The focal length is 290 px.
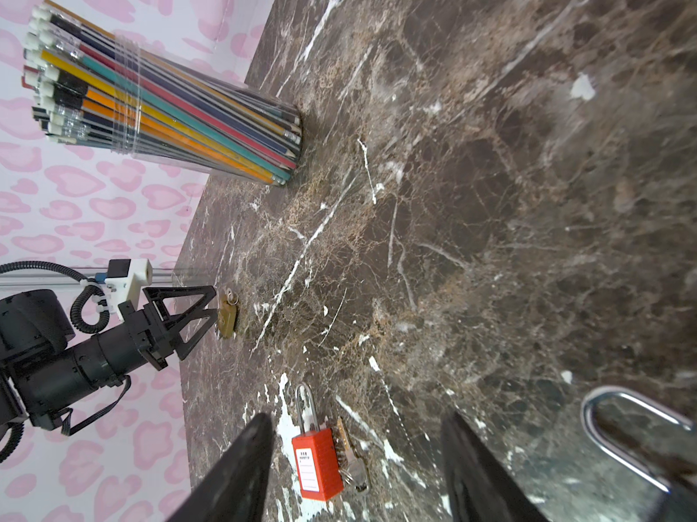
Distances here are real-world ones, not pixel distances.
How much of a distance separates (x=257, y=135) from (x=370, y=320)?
0.189 m

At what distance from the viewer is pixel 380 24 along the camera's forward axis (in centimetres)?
22.0

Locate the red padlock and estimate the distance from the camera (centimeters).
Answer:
(316, 461), 23.8 centimeters

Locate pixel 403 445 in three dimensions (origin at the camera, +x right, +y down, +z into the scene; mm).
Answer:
(37, 117, 196)

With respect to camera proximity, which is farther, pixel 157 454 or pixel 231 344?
pixel 157 454

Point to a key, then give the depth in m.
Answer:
(352,457), 0.232 m

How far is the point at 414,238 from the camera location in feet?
0.635

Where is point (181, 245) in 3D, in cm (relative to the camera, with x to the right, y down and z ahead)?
(-42.3, -3.6, 74.9)

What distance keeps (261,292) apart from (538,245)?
307 mm

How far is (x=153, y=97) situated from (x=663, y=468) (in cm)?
34.1

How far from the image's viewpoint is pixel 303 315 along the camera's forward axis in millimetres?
293

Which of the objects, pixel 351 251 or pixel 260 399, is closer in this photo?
pixel 351 251

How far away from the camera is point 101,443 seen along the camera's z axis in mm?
616

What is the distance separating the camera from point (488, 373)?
0.508 ft

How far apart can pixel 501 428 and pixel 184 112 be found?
0.973 feet

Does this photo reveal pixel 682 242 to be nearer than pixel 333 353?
Yes

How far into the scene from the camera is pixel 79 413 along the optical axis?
0.619m

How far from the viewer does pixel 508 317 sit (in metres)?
0.148

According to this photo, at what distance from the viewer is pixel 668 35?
107 millimetres
